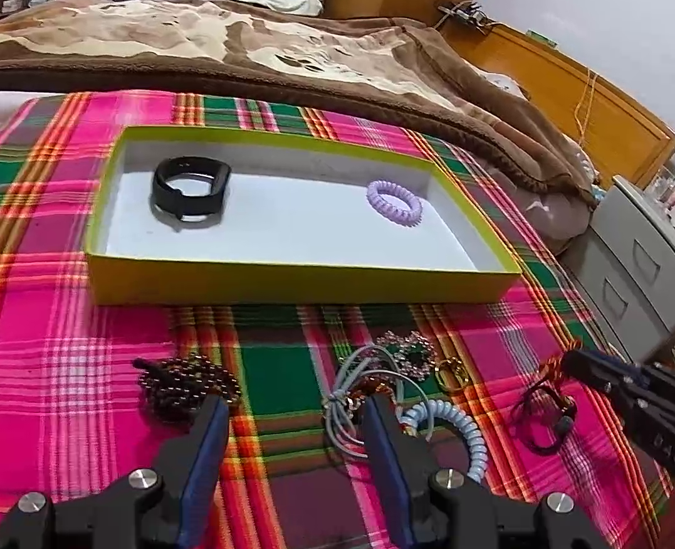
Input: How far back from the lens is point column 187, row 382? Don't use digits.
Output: six inches
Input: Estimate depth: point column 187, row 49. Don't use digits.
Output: twenty-seven inches
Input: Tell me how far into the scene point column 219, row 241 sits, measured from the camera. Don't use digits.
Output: nine inches
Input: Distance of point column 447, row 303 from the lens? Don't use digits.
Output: ten inches
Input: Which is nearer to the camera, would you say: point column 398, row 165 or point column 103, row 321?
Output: point column 103, row 321
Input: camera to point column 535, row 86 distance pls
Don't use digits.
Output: fifty-four inches
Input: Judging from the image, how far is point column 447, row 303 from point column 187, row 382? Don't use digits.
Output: seven inches
